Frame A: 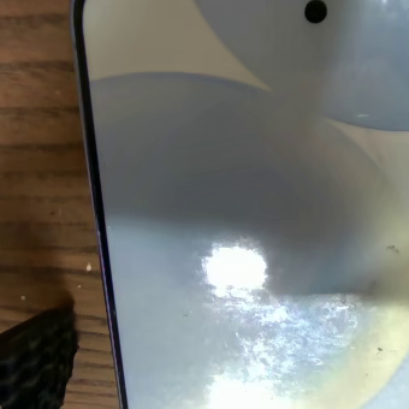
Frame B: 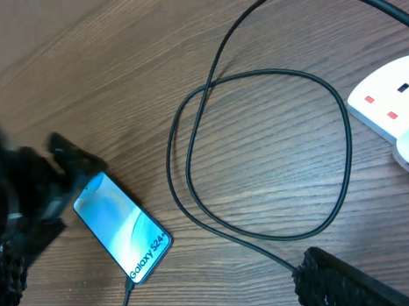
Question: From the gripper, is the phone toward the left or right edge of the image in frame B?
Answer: left

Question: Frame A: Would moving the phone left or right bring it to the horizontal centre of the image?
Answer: left

